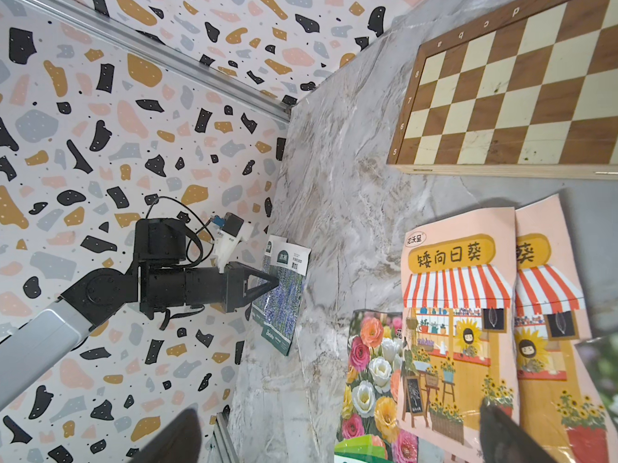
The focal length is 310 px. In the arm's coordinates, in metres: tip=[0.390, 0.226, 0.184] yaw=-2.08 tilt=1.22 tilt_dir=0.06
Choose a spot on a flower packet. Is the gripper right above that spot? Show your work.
Flower packet: pixel (376, 449)
Where the gripper would land: (576, 419)
Error right in the picture ≈ -0.184 m
Error up in the picture ≈ -0.030 m
Picture right, in the arm's axes = (cos(yaw), sin(yaw)) = (cos(-2.08), sin(-2.08)) = (-0.487, -0.873)
Picture up, in the arm's axes = (-sin(yaw), cos(yaw)) = (0.873, -0.487)
Move = error right × picture right + error up × picture up = -0.184 × (-0.487, -0.873) + (-0.030) × (0.873, -0.487) = (0.063, 0.175) m
New position = tip + move = (0.390, 0.226) + (0.063, 0.175) = (0.453, 0.401) m
Length of the move = √(0.063² + 0.175²) = 0.186 m
Lined up (within 0.02 m)? 0.186 ≥ 0.02, so no
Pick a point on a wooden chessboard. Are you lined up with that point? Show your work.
Wooden chessboard: pixel (615, 78)
Where the gripper would land: (576, 419)
Error right in the picture ≈ 0.078 m
Error up in the picture ≈ 0.157 m
Picture right, in the arm's axes = (cos(yaw), sin(yaw)) = (cos(-2.08), sin(-2.08)) = (-0.487, -0.873)
Picture up, in the arm's axes = (-sin(yaw), cos(yaw)) = (0.873, -0.487)
Move = error right × picture right + error up × picture up = 0.078 × (-0.487, -0.873) + 0.157 × (0.873, -0.487) = (0.099, -0.145) m
New position = tip + move = (0.390, 0.226) + (0.099, -0.145) = (0.489, 0.081) m
Length of the move = √(0.099² + (-0.145)²) = 0.176 m
Lined up (within 0.02 m)? 0.176 ≥ 0.02, so no
